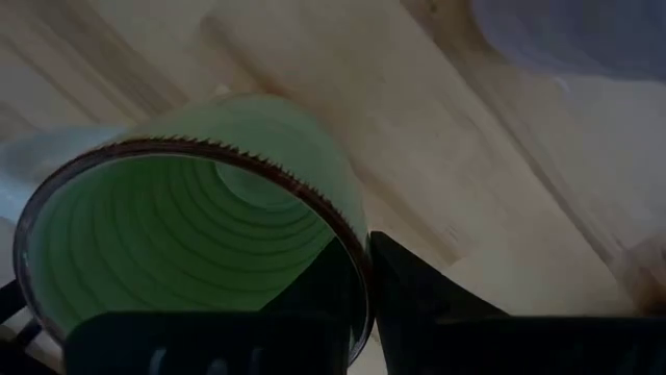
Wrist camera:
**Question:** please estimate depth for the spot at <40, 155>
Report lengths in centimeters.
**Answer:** 20.7 centimeters

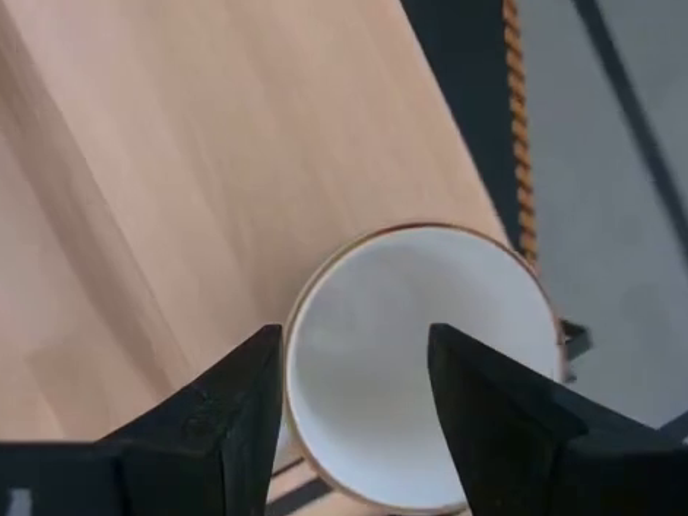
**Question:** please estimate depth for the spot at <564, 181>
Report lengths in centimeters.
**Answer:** 138.6 centimeters

